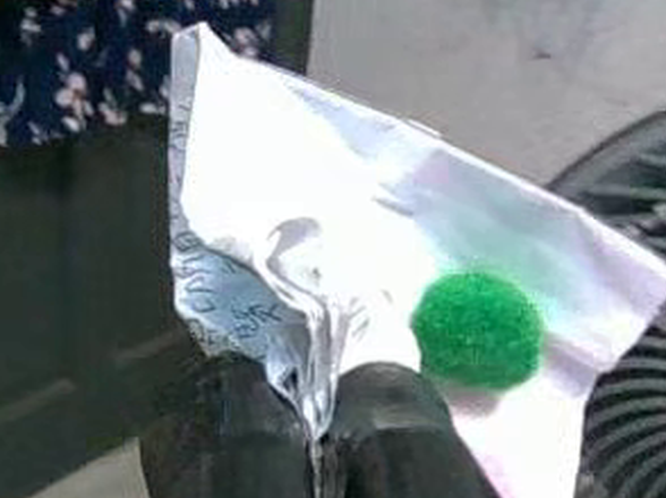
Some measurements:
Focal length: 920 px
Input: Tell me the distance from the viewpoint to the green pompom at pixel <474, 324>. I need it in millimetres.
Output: 132 millimetres
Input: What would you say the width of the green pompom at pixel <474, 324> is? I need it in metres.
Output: 0.020 metres
